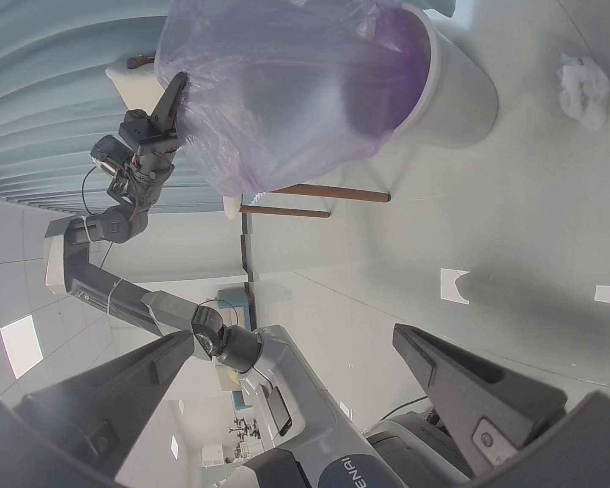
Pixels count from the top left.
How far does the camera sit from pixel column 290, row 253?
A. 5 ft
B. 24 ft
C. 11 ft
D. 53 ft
A

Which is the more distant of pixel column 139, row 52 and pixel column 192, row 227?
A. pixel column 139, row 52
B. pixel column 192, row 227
B

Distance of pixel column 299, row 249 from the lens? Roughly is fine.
4 ft.

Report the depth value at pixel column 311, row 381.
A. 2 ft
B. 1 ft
B

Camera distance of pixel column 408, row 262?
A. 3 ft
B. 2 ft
B

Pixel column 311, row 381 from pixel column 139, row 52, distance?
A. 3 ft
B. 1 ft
A

